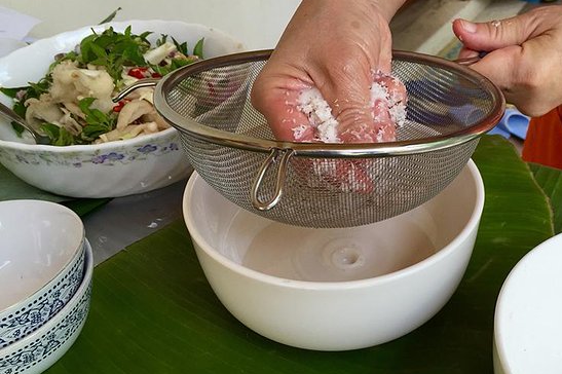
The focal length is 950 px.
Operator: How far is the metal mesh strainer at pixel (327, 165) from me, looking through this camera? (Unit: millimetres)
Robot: Depth: 558 millimetres.
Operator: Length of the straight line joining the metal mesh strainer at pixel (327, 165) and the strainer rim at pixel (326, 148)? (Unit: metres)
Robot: Just about 0.035 metres.
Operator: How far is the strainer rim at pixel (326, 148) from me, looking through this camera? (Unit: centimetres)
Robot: Looks like 52.4 centimetres.
